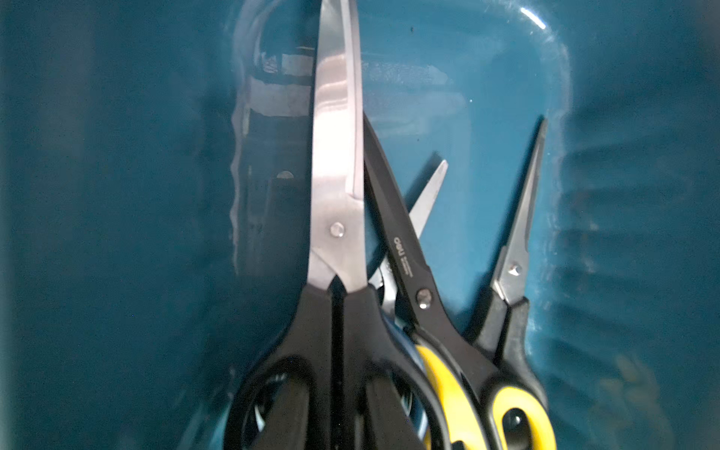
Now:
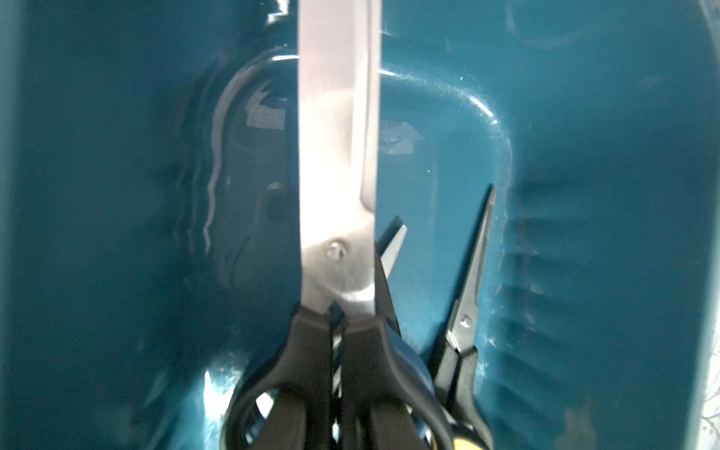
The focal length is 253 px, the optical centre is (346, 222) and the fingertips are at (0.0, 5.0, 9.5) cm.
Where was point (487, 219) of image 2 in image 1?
[538, 154]
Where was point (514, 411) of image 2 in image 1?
[571, 366]
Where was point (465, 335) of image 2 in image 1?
[514, 284]
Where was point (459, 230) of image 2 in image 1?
[506, 166]
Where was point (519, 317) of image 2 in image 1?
[577, 262]
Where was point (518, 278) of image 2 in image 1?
[576, 218]
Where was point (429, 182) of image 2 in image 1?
[471, 113]
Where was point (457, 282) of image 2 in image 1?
[504, 227]
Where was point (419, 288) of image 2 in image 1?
[461, 235]
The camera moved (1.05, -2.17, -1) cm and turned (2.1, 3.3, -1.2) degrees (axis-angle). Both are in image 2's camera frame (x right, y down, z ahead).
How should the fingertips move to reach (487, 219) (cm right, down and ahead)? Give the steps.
Match in image 1: (538, 154)
Lens distortion: small
With the camera's turn undone = (538, 154) rotated by (-2.1, -3.3, 1.2) degrees = (516, 170)
Disparity in y = 170 - 219 = -49 px
Pixels from centre = 170 - 222 = -52 px
Depth = (focal length * move down - pixels from centre * move ahead) / disparity = (253 * (-2.17) - (-52) * (-1)) / (-49) = (-549.01 - 52) / (-49) = -601.01 / (-49) = 12.3 cm
Right of the camera = (x - centre x) * depth / focal length = (487 - 346) * 12.3 / 253 = 6.9 cm
Down from the camera = (y - centre y) * depth / focal length = (219 - 222) * 12.3 / 253 = -0.1 cm
From the fingertips = (right, down, depth) - fingertips = (6.9, -0.1, 12.3) - (0.0, 5.0, 9.5) = (6.9, -5.1, 2.8) cm
Would the fingertips close on that exact spot? no
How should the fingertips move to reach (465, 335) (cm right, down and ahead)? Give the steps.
Match in image 1: (514, 284)
Lens distortion: small, but non-square pixels can throw off triangulation
Depth ~ 12.1 cm
Right of the camera ~ 5.7 cm
Down from the camera ~ 5.1 cm
From the fingertips = (right, down, depth) - fingertips = (5.7, 5.1, 12.1) - (0.0, 5.0, 9.5) = (5.7, 0.1, 2.6) cm
Would the fingertips close on that exact spot? no
